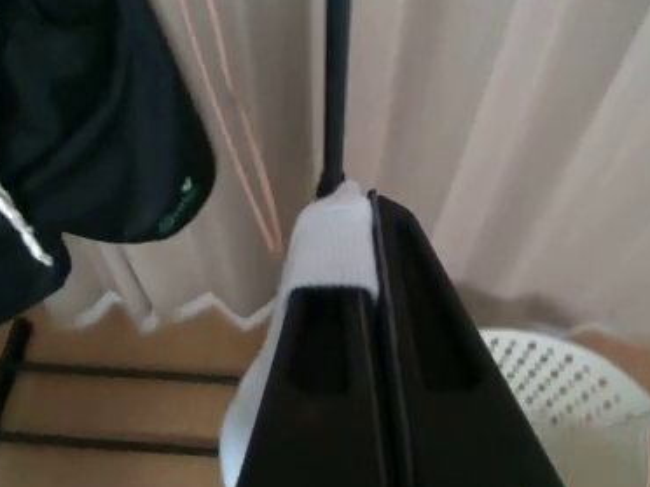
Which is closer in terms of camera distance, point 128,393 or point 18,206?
point 18,206

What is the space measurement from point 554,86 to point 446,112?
0.150 m

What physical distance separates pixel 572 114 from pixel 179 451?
3.371 feet

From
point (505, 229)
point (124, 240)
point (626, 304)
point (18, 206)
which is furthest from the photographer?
point (626, 304)

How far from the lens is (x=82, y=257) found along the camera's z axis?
127.1cm

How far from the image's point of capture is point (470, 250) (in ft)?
3.847

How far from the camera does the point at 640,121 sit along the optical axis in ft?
2.692

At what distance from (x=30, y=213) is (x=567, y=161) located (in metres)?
0.765

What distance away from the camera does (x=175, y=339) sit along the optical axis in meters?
1.413

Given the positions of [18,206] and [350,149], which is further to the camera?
[350,149]

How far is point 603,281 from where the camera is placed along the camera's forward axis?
4.100 ft

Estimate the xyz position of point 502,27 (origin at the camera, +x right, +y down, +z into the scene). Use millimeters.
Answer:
(216, -265, 695)

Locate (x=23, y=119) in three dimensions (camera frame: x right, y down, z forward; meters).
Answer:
(-0.297, -0.123, 0.558)

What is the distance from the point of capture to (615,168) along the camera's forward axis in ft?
3.001

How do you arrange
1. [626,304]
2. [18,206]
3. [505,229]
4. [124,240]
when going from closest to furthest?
1. [18,206]
2. [124,240]
3. [505,229]
4. [626,304]

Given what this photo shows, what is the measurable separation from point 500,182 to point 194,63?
535mm

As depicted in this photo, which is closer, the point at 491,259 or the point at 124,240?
the point at 124,240

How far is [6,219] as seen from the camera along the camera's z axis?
59.3 centimetres

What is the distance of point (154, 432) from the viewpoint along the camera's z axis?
1283 mm

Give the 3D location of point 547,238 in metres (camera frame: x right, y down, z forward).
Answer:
(0.427, -0.011, 1.098)

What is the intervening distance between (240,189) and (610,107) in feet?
2.021

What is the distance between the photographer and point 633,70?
2.428 ft

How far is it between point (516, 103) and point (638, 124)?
18.6 centimetres
